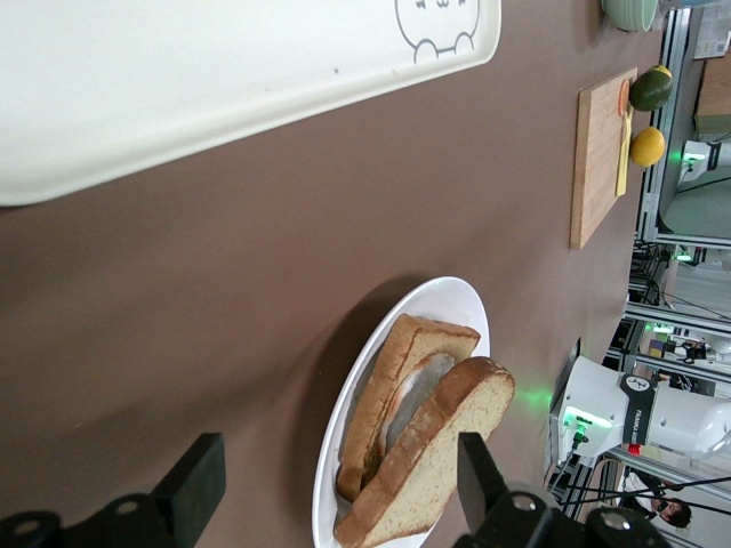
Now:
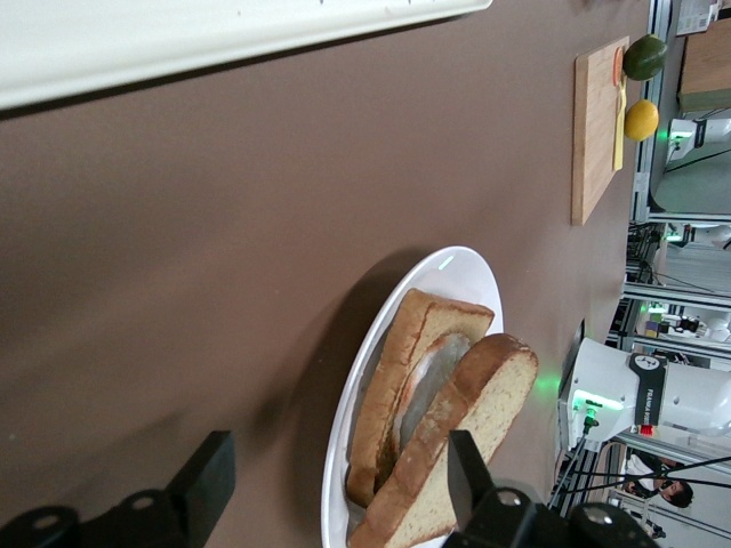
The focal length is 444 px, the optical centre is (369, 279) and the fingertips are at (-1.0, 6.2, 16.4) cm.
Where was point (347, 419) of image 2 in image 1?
[340, 424]
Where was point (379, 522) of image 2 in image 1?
[363, 515]
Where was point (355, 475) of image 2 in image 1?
[345, 473]
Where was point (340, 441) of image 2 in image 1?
[333, 443]
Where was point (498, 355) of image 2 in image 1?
[474, 377]
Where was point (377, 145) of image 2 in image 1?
[381, 185]
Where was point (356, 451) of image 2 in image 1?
[347, 452]
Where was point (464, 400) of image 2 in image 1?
[442, 414]
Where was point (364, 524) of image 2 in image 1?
[350, 516]
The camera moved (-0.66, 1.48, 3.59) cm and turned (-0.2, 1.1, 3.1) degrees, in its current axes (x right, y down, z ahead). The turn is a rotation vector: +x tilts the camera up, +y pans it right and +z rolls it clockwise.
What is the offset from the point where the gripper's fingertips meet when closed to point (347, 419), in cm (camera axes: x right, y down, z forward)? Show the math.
In image 1: (340, 424)
Lens distortion: small
Without the rotation = (340, 424) rotated by (0.2, -1.1, -3.1) degrees = (339, 424)
Disparity in x = 339 - 347 = -8 px, too small to triangulate
Depth by eye ≈ 22.0 cm
Right of the camera = (x - centre x) * depth / focal length = (347 - 369) * 22.0 / 444 = -1.1 cm
Down from the camera = (y - centre y) * depth / focal length = (419 - 279) * 22.0 / 444 = 6.9 cm
From the fingertips = (right, down, depth) - fingertips = (-1.1, 6.9, 22.0) - (-1.0, 6.2, 16.4) = (-0.1, 0.7, 5.6) cm
Is that point where the fingertips would close? no
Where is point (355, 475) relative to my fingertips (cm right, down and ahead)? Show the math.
In image 1: (345, 473)
Lens distortion: small
Without the rotation = (345, 473) rotated by (0.2, -1.1, -3.1) degrees = (347, 473)
Disparity in x = 347 - 355 = -8 px, too small to triangulate
Depth by eye ≈ 24.7 cm
Right of the camera = (x - centre x) * depth / focal length = (355 - 369) * 24.7 / 444 = -0.8 cm
Down from the camera = (y - centre y) * depth / focal length = (475 - 279) * 24.7 / 444 = 10.9 cm
From the fingertips = (right, down, depth) - fingertips = (-0.8, 10.9, 24.7) - (-1.0, 6.2, 16.4) = (0.2, 4.7, 8.3) cm
Is that point where the fingertips would close? no
